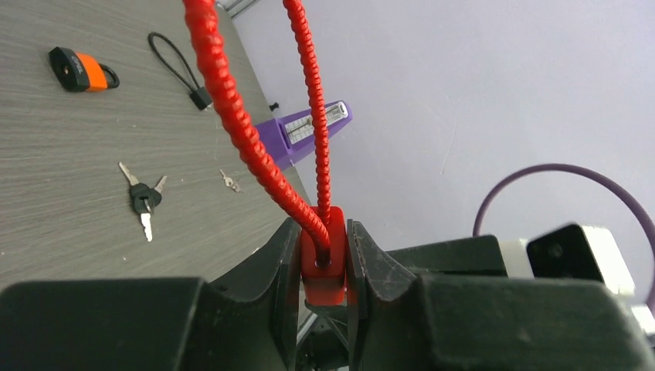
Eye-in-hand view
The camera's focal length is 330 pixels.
<question>Find the distance between the point at (359, 49) and the camera. (in mm) Leave out the unit.</question>
<answer>780</answer>
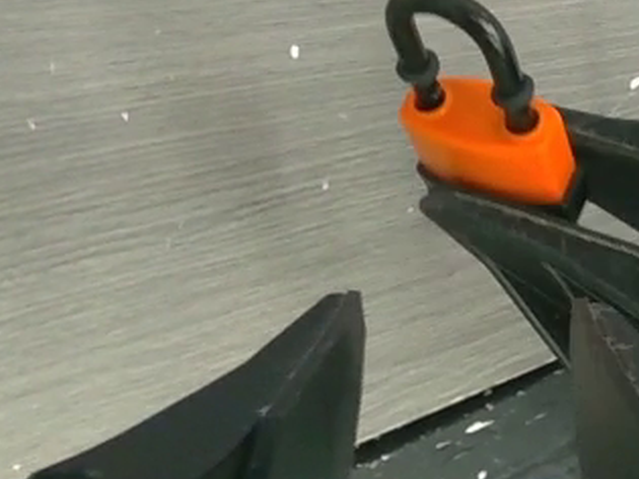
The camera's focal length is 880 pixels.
<question>Find the distance between the point at (246, 368) and the camera. (in mm) Leave out the unit.</question>
<answer>110</answer>
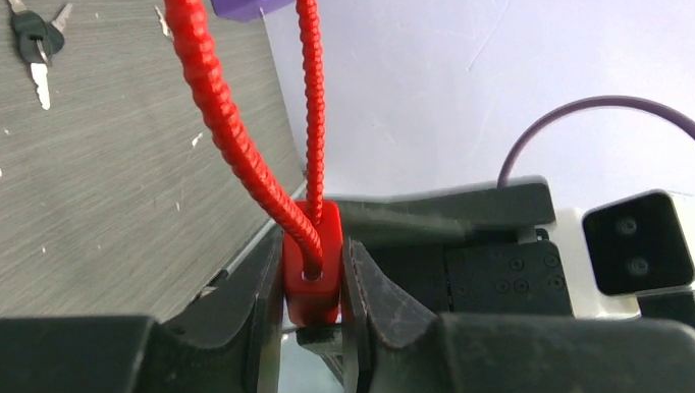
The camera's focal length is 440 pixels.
<question>Find the distance between the point at (355, 304) and the camera. (in mm) Leave out the unit.</question>
<answer>93</answer>
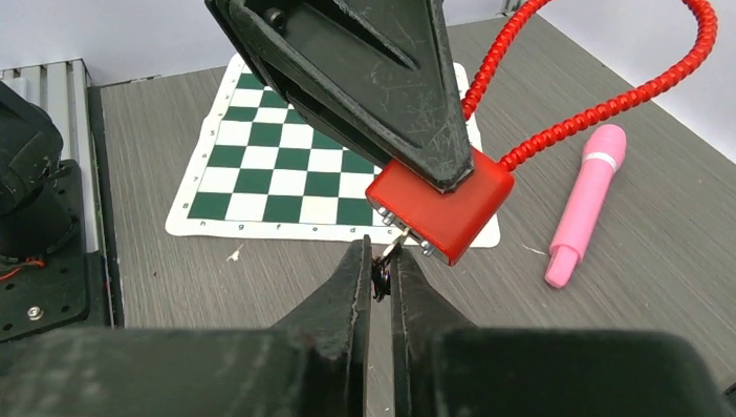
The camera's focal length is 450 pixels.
<question>Find the distance between the point at (247, 127) and the camera. (in mm) Leave out the unit.</question>
<answer>551</answer>
